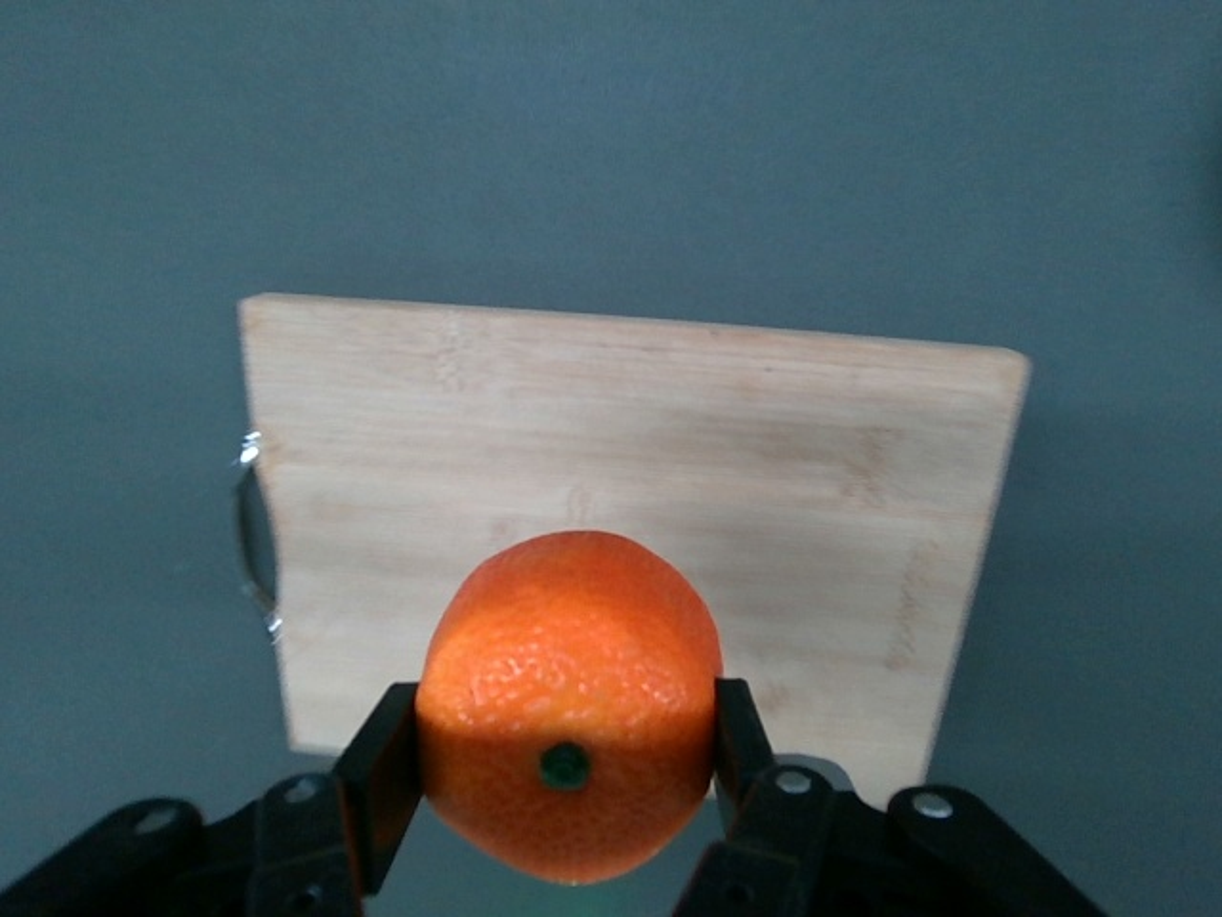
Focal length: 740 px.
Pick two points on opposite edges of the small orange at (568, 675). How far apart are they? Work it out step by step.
True size ≈ 7.2 cm
Edges: (552, 881), (580, 532)
Size in the image = sqrt((580 - 552)^2 + (881 - 532)^2) = 350 px
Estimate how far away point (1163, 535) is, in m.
0.331
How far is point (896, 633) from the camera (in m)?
0.344
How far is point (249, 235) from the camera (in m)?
0.318
